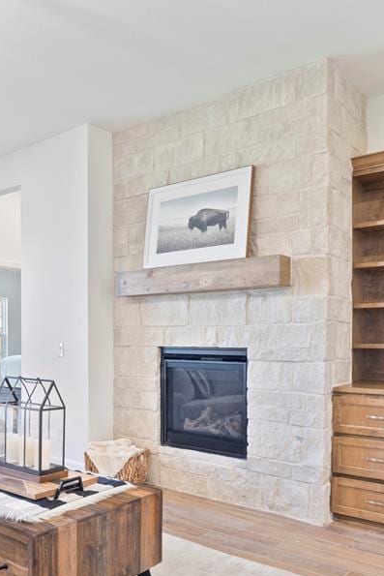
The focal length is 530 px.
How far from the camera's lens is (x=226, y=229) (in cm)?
360

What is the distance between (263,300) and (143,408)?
4.44 feet

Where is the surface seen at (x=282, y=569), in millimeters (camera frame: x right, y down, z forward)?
(438, 1359, 2570)

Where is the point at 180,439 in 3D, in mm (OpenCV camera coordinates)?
(-87, 1119, 3935)

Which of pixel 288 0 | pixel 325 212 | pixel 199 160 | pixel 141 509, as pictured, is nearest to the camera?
pixel 141 509

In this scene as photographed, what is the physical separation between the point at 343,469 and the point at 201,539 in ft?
3.13

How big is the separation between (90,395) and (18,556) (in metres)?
2.25

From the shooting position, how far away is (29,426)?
2.38 metres

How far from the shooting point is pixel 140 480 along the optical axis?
12.8ft

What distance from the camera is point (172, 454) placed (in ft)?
12.8

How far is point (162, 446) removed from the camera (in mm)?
3997

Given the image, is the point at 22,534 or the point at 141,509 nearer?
the point at 22,534

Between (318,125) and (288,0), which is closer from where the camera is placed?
(288,0)

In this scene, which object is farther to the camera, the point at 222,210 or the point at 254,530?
the point at 222,210

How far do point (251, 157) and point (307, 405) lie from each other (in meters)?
1.66

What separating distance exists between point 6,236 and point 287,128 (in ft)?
13.5

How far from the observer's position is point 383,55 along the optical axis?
126 inches

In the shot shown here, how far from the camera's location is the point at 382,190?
376 cm

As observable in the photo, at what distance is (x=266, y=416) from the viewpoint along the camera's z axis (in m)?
3.43

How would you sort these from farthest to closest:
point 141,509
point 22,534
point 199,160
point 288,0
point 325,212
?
point 199,160 → point 325,212 → point 288,0 → point 141,509 → point 22,534

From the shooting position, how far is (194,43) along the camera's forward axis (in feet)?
10.2

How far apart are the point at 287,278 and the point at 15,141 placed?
113 inches

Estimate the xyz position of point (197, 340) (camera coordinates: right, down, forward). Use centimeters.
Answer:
(4, 38, 384)
